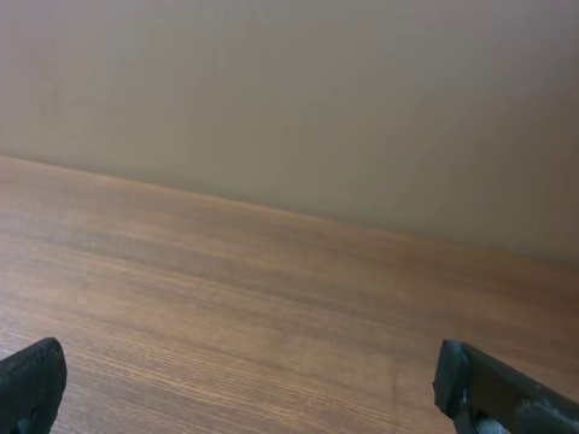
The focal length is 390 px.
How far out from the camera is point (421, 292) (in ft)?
1.595

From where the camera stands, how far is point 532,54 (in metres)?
0.529

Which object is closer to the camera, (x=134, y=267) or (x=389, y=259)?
(x=134, y=267)

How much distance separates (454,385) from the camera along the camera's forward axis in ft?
0.306

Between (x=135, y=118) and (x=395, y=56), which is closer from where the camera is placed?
(x=395, y=56)

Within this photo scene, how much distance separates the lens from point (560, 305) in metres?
0.510

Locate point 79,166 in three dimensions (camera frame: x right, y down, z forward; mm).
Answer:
(-381, -91, 676)

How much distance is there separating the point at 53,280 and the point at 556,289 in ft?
2.029

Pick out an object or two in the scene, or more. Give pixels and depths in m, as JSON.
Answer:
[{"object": "pale wall", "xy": [261, 98], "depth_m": 0.592}]

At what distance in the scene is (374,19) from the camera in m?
0.533

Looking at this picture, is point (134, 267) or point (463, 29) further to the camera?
point (463, 29)

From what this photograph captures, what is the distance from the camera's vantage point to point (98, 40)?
22.98 inches

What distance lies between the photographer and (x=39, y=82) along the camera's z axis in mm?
622

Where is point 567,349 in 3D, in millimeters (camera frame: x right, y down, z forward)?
(289, 138, 430)

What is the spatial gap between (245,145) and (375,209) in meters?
0.233

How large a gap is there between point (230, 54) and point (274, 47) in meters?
0.066

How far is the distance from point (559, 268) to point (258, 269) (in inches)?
17.87

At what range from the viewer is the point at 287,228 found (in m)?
0.586
